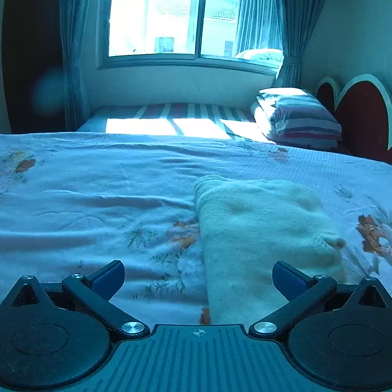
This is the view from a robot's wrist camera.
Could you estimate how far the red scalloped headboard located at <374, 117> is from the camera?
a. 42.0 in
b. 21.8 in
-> a
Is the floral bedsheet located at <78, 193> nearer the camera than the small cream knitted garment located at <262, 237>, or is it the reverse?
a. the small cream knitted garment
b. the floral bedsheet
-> a
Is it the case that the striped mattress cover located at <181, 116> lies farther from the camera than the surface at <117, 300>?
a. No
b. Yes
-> b
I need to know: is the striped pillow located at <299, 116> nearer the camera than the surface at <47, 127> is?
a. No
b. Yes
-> b
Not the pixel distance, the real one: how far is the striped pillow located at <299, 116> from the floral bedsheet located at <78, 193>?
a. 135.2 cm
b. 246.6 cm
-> a
